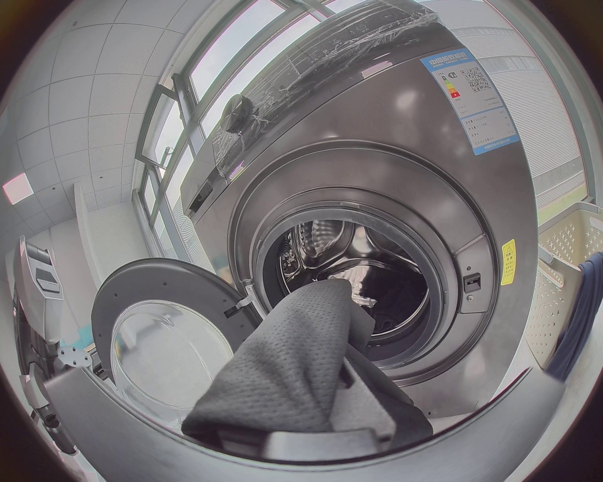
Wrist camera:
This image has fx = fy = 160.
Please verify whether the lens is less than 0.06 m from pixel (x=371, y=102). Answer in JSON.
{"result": false}

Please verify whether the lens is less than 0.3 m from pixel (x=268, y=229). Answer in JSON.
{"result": true}

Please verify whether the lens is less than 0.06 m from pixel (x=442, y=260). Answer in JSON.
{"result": false}

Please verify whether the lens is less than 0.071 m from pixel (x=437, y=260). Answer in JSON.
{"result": false}

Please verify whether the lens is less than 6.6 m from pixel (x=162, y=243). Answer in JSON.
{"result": true}

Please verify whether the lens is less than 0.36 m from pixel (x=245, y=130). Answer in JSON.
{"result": true}

